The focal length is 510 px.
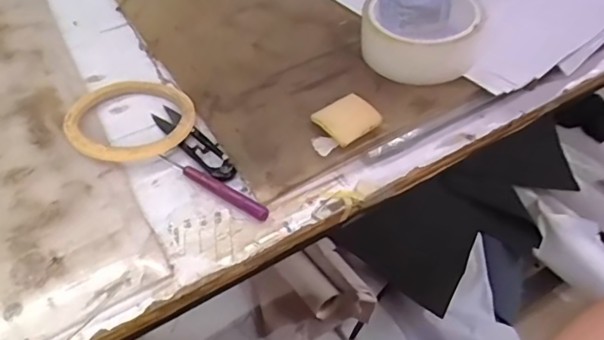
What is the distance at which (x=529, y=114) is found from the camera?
0.395 metres

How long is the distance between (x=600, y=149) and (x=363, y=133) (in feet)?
3.031

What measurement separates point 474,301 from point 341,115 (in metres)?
0.617

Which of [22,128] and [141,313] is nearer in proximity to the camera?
[141,313]

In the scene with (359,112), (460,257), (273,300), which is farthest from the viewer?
(460,257)

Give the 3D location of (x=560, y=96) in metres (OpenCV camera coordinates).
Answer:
(0.207, -0.058, 0.409)

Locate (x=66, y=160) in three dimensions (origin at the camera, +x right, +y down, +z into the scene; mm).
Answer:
(-170, -7, 369)

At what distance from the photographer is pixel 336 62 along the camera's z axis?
420 mm

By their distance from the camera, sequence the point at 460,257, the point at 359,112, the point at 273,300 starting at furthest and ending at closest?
the point at 460,257 > the point at 273,300 > the point at 359,112

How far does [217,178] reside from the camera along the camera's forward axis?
0.356m

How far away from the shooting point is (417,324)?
0.845 m

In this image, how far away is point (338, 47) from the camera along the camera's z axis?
440 mm

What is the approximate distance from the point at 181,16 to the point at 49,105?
0.482 feet

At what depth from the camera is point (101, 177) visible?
1.187 ft

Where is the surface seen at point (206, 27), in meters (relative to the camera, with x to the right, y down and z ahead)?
(-0.087, -0.130, 0.470)

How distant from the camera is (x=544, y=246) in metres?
0.939

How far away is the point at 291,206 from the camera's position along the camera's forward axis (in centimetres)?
34.5

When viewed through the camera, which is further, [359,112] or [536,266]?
[536,266]

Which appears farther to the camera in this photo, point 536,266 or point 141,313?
point 536,266

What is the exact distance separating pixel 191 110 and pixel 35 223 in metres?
0.137

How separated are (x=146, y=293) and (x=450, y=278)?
715 mm

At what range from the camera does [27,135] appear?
0.389 meters

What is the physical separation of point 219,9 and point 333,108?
185 mm
